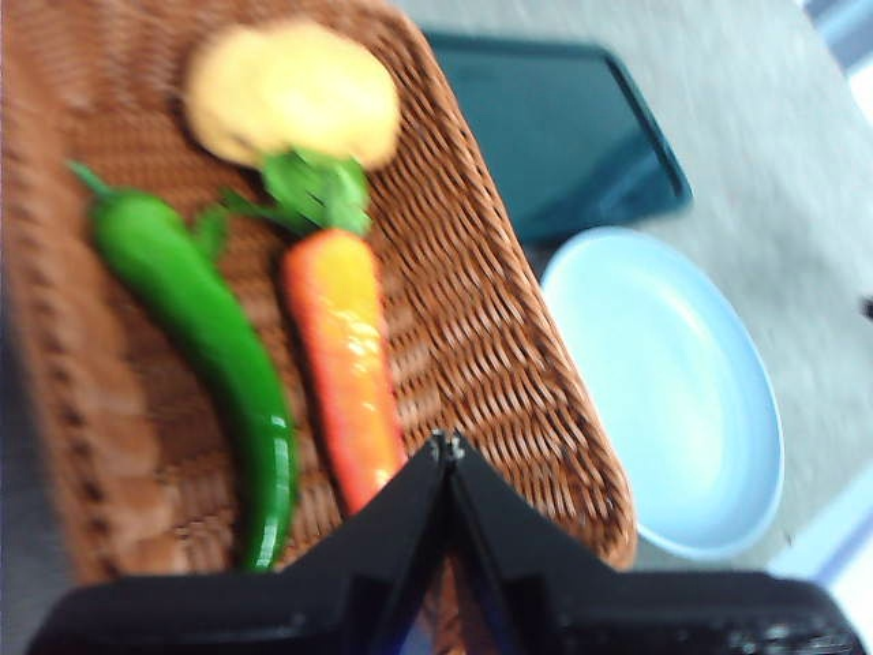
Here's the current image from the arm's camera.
> Which object is closer to the gripper's fingertips in 3D space, the carrot seen at (343, 360) or the brown wicker basket seen at (505, 343)? Format: JSON
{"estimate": "carrot"}
> Which lies at a greater distance from the gripper's fingertips, the yellow potato seen at (293, 89) or the green pepper seen at (206, 348)? Format: JSON
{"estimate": "yellow potato"}
